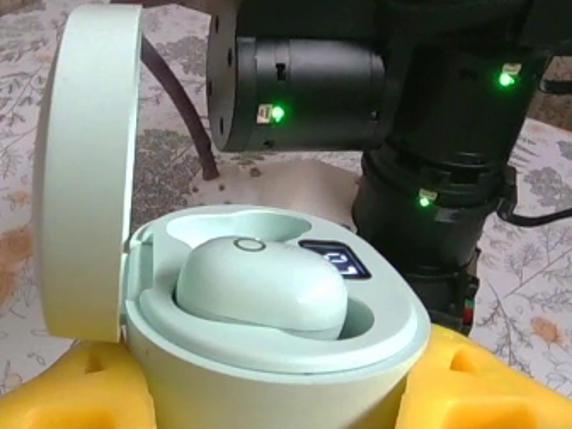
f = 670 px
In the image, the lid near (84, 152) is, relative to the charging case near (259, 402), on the left.
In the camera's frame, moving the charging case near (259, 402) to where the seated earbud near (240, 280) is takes 0.2 centimeters left, 1.2 centimeters up and 0.8 centimeters forward.
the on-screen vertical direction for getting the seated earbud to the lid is up
